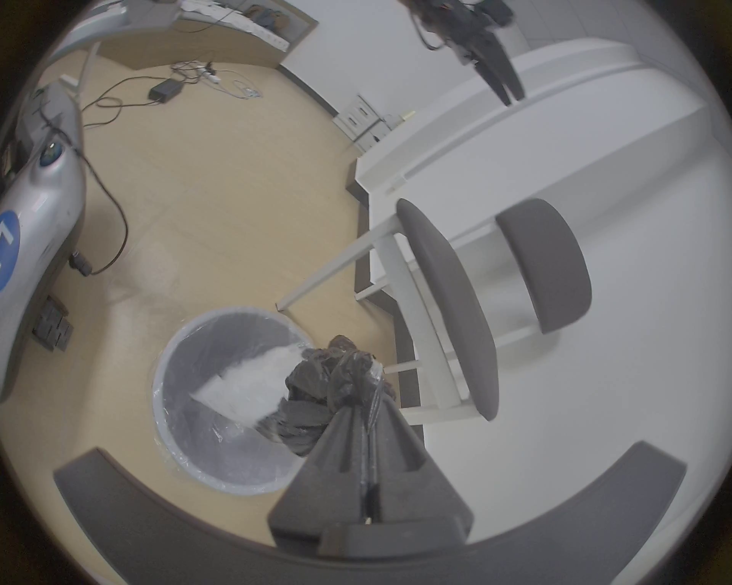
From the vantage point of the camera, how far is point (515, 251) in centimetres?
48.7

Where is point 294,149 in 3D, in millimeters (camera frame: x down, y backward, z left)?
(-844, -961, 422)

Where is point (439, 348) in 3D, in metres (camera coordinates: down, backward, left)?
(0.087, -0.295, -0.115)

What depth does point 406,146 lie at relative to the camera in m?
1.017

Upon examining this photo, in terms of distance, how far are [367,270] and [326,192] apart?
0.553 m

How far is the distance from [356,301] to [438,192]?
1.979ft

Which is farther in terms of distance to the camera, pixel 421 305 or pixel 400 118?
pixel 400 118

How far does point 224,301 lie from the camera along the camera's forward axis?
41.9 cm

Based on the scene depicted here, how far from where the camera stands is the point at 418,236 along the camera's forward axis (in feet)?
0.916

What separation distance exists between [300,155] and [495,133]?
1.062m

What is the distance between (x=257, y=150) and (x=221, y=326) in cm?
92.0

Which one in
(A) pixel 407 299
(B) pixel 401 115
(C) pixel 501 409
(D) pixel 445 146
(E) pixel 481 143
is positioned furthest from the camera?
(B) pixel 401 115

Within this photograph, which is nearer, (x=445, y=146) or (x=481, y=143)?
(x=481, y=143)

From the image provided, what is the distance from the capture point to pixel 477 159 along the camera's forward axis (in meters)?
0.702

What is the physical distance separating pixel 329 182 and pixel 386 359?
1063 millimetres

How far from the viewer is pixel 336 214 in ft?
3.327

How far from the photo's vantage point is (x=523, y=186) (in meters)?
0.492

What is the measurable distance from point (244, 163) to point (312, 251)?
470 millimetres

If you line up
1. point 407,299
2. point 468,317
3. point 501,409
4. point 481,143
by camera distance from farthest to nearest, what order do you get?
point 481,143, point 501,409, point 407,299, point 468,317

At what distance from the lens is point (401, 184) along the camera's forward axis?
3.385 feet

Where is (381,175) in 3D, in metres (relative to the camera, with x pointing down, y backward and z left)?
(-0.774, -1.177, -0.099)

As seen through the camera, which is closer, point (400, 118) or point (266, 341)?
point (266, 341)

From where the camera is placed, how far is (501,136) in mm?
652
